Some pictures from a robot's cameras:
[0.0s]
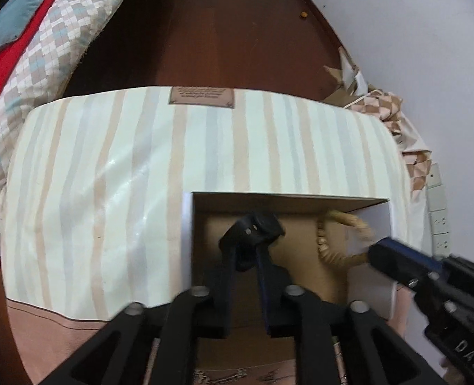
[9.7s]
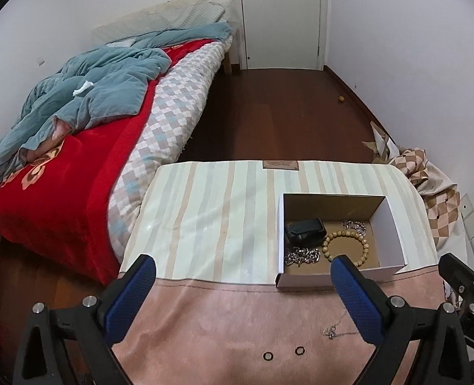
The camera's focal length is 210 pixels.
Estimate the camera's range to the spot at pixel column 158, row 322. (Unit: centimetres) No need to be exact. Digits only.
25
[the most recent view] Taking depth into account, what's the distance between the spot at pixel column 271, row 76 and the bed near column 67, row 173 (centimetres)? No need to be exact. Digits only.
198
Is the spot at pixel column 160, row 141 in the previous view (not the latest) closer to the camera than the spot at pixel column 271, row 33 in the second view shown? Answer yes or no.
yes
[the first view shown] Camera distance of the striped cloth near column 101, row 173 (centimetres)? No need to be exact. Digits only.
18
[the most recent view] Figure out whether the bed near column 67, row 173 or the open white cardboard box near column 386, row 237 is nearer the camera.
open white cardboard box
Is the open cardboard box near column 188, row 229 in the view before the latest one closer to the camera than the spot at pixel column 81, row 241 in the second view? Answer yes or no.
yes
